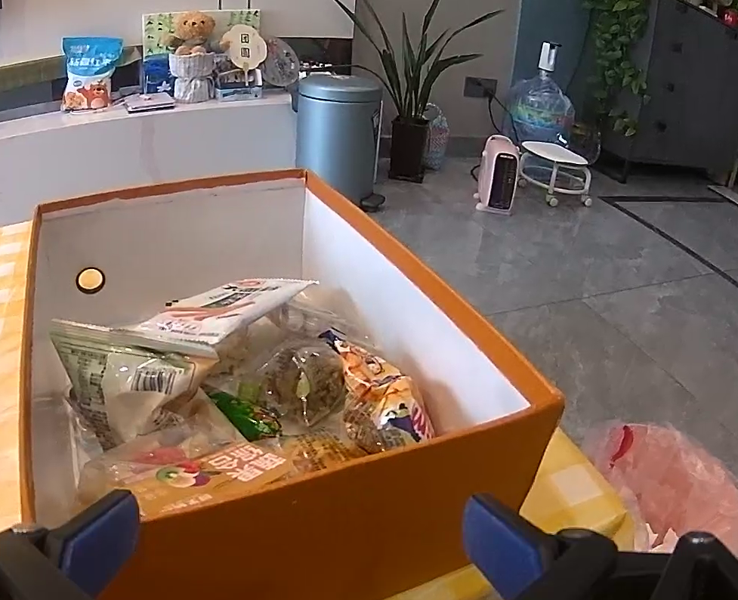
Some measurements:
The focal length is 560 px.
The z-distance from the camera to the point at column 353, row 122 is 154.4 cm.
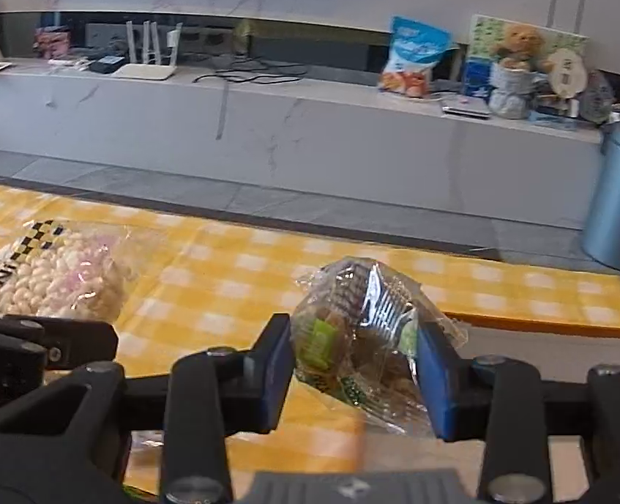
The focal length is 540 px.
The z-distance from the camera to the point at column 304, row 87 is 165.6 cm.
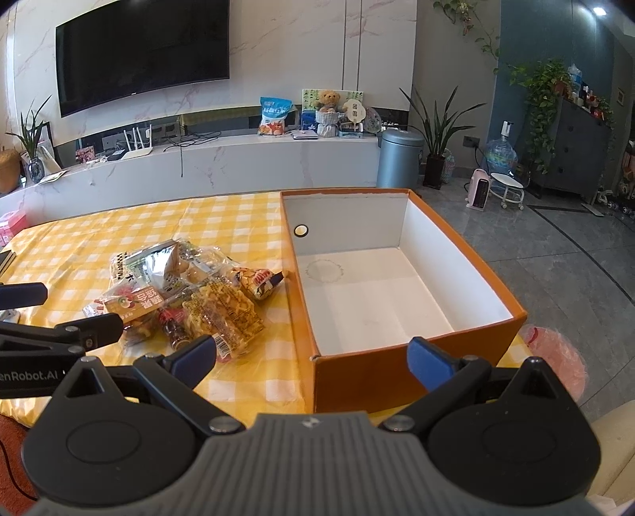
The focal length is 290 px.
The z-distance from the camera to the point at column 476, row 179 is 156.0 cm.
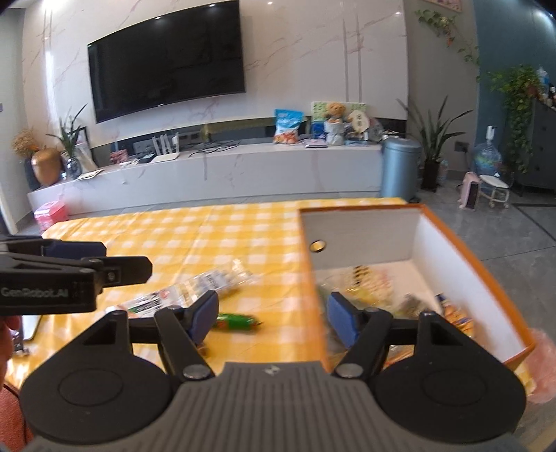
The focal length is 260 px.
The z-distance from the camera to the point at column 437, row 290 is 33.7 cm.
